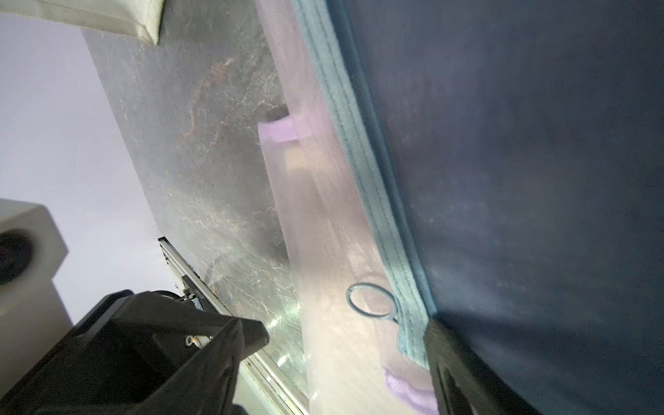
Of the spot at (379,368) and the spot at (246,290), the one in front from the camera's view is the spot at (379,368).
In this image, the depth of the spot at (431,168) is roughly 7.8 centimetres.
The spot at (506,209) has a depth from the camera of 6.8 centimetres.
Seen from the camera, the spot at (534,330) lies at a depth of 7.2 centimetres.
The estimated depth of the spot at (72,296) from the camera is 57.4 centimetres.
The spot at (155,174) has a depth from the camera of 40.9 centimetres.
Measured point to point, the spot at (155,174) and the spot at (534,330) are 51.0 centimetres apart.
